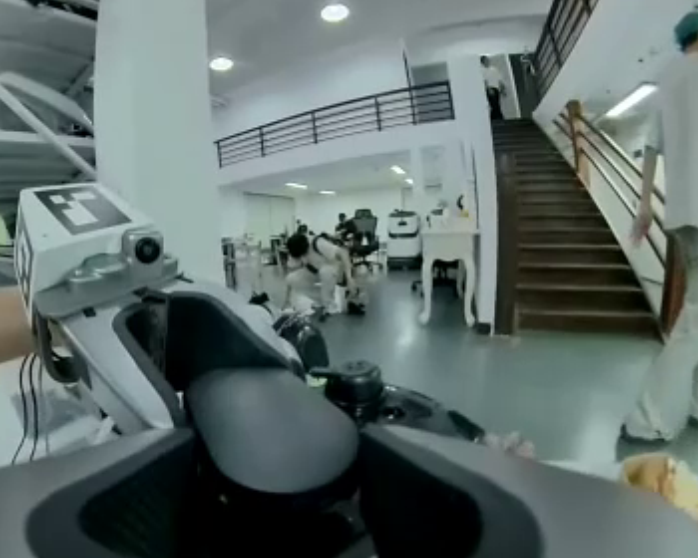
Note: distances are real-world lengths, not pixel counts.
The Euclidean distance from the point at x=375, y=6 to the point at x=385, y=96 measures 1.85 metres.
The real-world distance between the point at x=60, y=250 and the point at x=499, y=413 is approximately 1.61 metres.
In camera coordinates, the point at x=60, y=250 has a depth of 0.11 metres.
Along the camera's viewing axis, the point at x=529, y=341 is 2.05 metres out.
